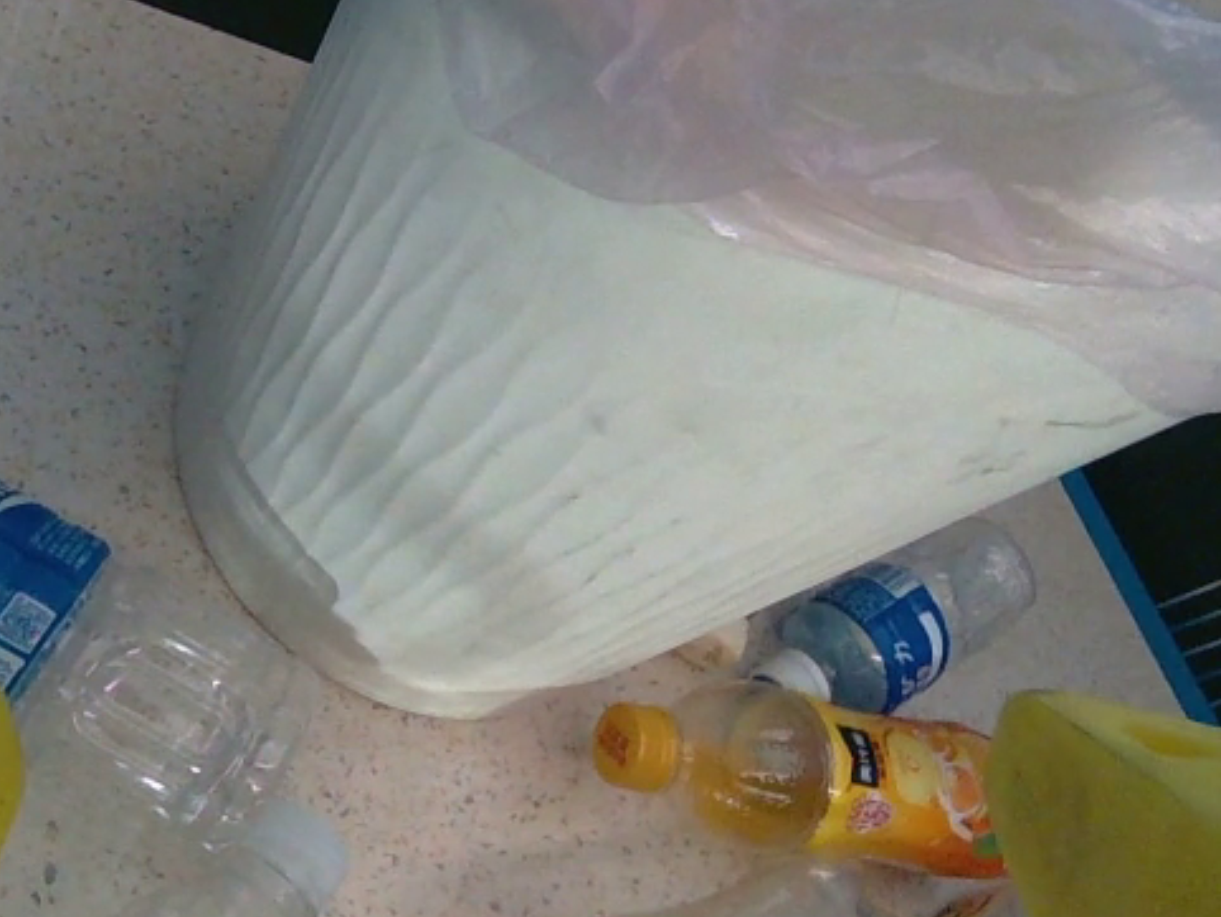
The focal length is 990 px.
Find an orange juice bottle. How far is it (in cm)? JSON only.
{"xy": [786, 771], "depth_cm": 36.4}
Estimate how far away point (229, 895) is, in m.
0.256
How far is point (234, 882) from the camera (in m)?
0.259
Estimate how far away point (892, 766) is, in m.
0.387
